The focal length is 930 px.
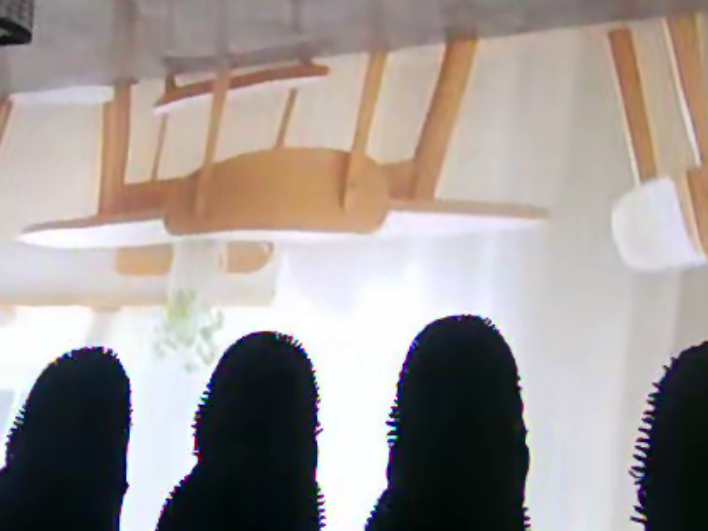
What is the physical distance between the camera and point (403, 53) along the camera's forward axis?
1.948ft

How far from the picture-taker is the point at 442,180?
1.821 feet

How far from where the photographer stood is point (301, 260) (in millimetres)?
575

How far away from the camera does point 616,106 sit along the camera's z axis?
1.736 ft

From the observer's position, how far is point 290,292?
0.573 metres

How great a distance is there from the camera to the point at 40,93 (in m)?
0.735

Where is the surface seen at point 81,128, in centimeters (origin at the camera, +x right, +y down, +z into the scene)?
(-21.9, -10.9, 72.1)

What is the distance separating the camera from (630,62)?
0.533 metres

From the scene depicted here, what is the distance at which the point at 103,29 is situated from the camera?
566 millimetres

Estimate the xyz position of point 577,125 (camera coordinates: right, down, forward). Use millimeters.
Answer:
(118, -76, 535)

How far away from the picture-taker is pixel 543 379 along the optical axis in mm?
497

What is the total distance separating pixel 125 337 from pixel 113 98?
0.199 metres

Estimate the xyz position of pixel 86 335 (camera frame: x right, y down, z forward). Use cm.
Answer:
(-19.5, 5.0, 65.4)
